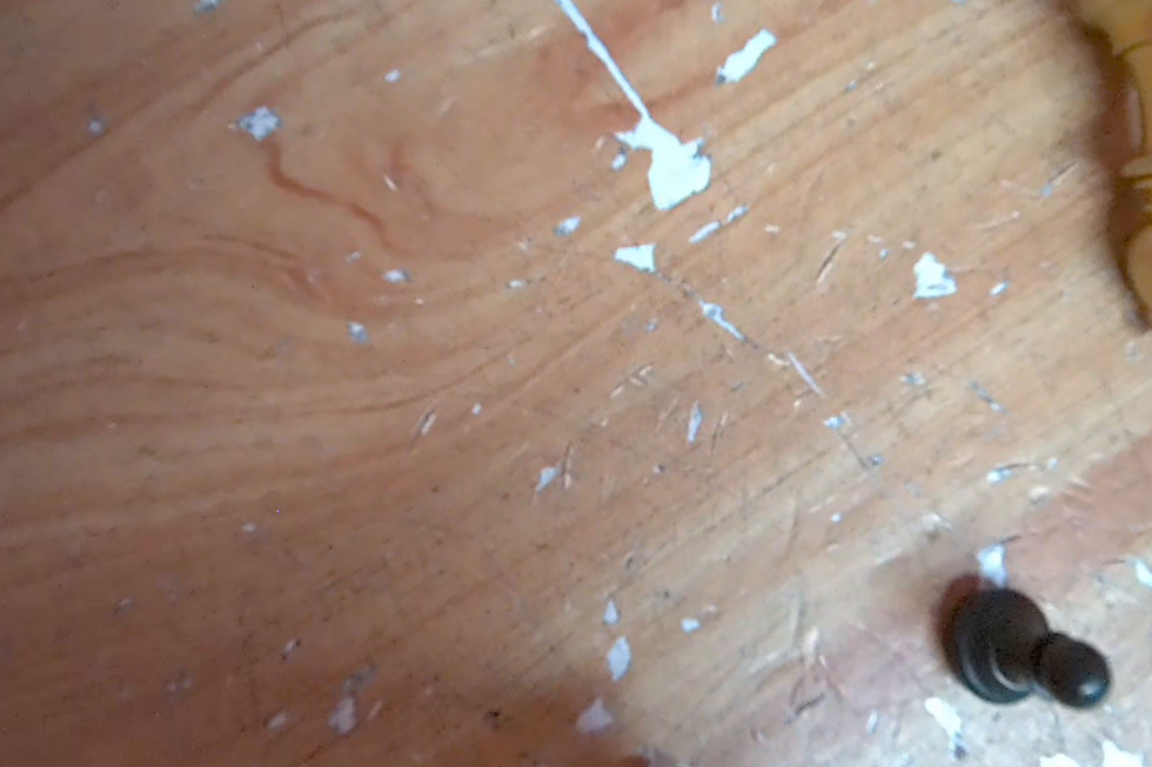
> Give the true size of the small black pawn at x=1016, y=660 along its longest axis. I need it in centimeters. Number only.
2.1
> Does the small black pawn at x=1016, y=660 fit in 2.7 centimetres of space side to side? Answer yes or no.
yes
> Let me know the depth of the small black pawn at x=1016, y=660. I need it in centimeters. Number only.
11.0
